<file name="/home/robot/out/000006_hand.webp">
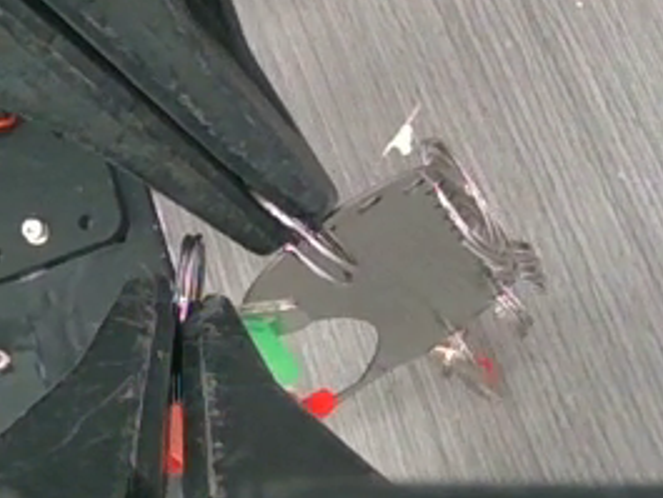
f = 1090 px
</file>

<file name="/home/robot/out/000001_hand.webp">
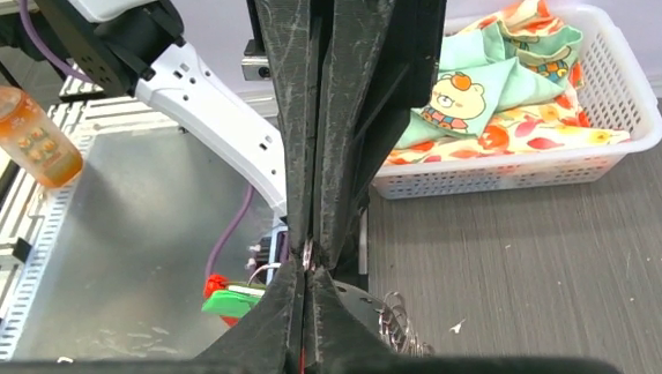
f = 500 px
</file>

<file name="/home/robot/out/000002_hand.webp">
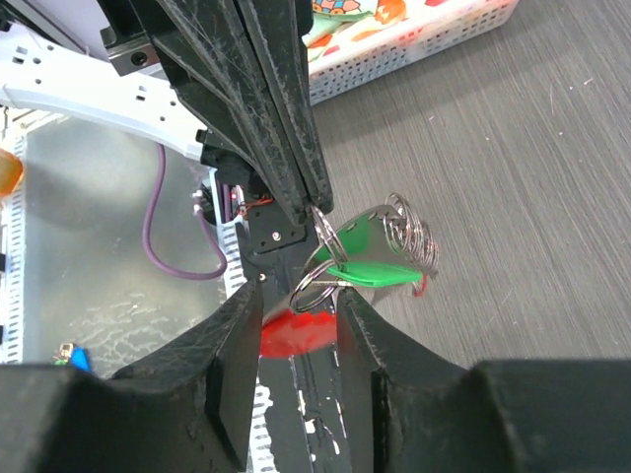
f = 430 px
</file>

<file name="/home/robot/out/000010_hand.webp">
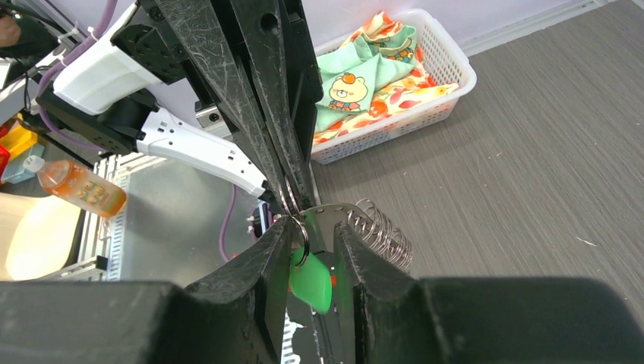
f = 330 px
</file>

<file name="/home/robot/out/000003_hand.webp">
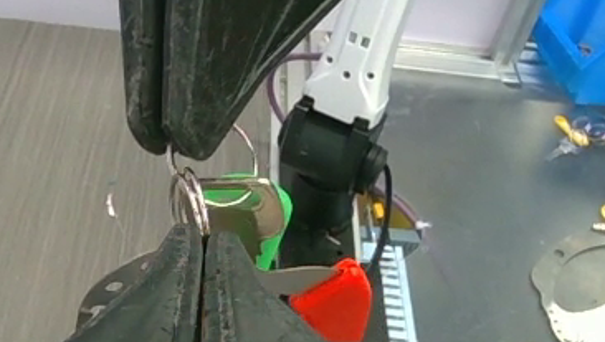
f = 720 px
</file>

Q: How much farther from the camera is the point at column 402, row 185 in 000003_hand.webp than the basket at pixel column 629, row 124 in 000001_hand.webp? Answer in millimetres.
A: 178
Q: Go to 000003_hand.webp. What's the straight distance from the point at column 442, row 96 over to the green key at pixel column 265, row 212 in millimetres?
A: 741
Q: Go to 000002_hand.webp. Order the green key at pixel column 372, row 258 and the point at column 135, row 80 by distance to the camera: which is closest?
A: green key at pixel column 372, row 258
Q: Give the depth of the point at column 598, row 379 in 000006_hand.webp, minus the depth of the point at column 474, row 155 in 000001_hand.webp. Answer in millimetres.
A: -207
